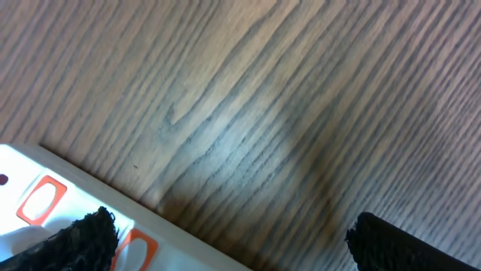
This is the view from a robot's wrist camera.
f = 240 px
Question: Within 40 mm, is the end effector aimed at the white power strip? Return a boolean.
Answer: false

